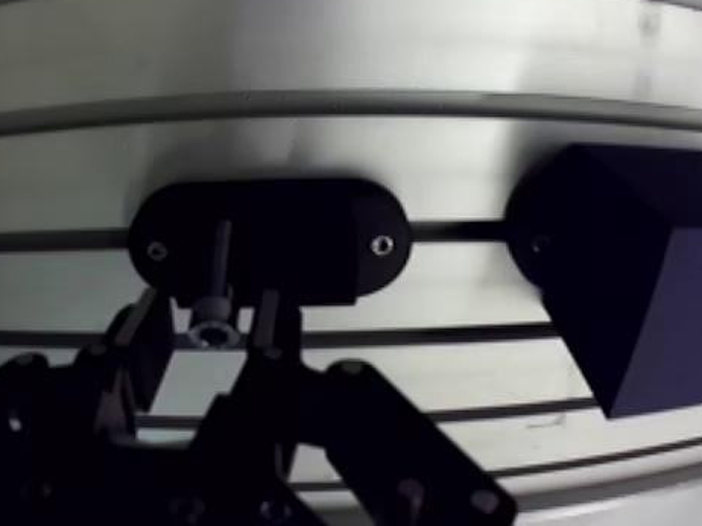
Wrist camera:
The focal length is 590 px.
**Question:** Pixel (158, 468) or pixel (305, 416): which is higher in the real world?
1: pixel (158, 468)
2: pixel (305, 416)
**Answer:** 1

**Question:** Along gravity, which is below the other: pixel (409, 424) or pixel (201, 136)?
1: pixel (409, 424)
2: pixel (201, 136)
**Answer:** 2

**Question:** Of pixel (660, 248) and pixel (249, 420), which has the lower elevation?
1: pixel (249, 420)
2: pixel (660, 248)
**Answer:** 2

